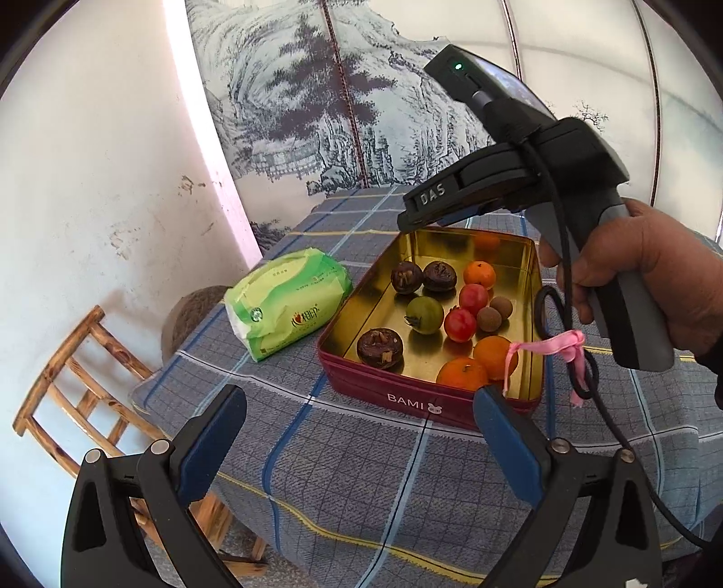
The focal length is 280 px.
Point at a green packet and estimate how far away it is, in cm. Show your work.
Location: (289, 303)
Edges: (232, 329), (345, 267)
Size in pixels = sqrt((345 - 232)^2 + (329 - 267)^2) = 129 px
Physical size ≈ 13.9 cm
Distance from the camera = focal length * physical size / size in pixels = 280 * 13.9 / 129 = 30.2 cm
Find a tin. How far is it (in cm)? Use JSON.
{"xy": [422, 400], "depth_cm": 18.5}
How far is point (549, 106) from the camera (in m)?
0.48
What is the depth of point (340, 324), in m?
0.25
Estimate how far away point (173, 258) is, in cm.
77.9
